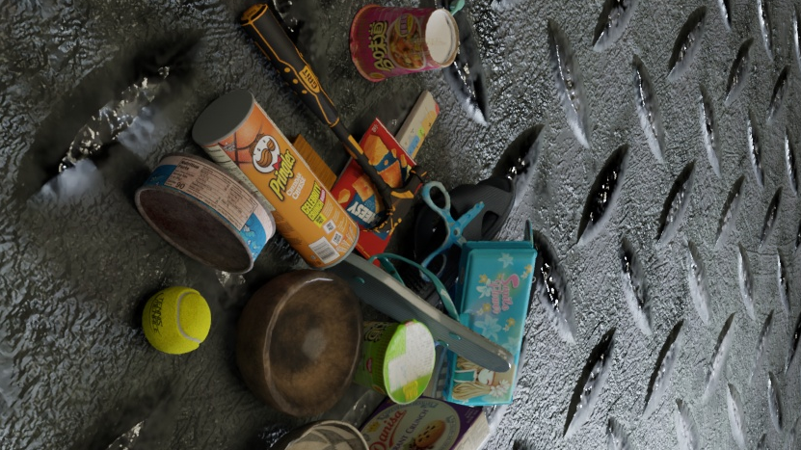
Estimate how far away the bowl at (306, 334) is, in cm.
98.8
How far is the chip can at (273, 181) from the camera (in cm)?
95.5
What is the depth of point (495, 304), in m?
1.116
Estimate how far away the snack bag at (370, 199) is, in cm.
110.7
